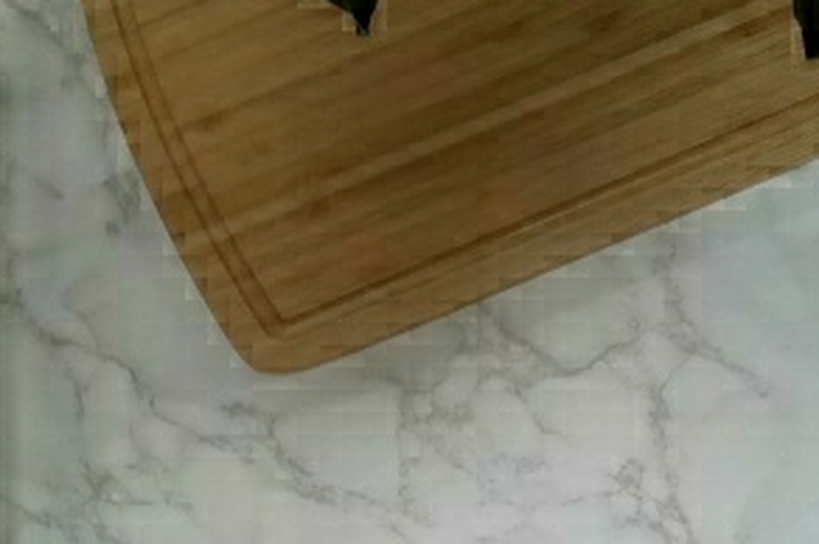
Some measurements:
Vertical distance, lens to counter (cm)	40
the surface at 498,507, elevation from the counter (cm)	0
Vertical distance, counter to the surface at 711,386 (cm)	0
